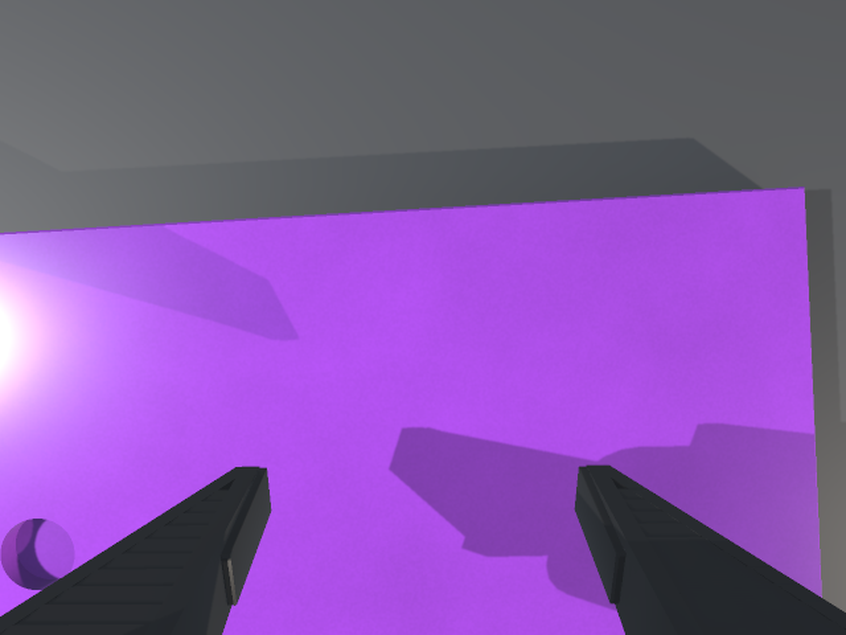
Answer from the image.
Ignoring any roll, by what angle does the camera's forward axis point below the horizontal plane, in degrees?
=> 87
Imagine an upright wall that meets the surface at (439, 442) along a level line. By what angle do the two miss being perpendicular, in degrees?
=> 0
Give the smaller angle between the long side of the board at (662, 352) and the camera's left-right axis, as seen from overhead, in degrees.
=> 4
